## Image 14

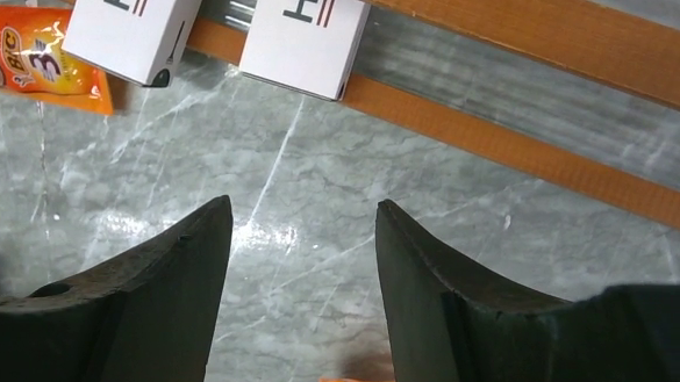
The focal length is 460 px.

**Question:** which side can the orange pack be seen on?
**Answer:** left

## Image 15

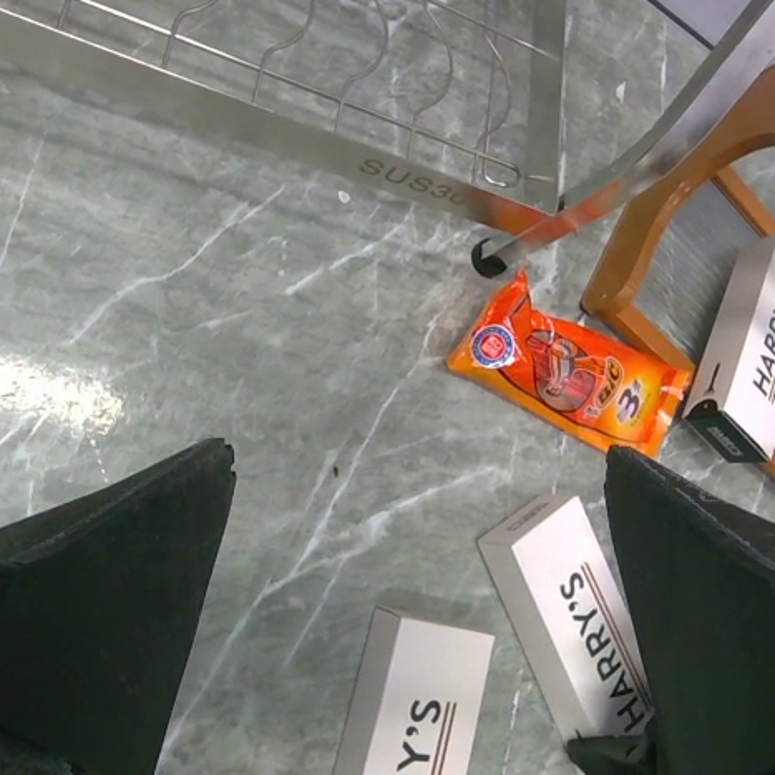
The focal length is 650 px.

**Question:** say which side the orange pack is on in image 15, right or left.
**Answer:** right

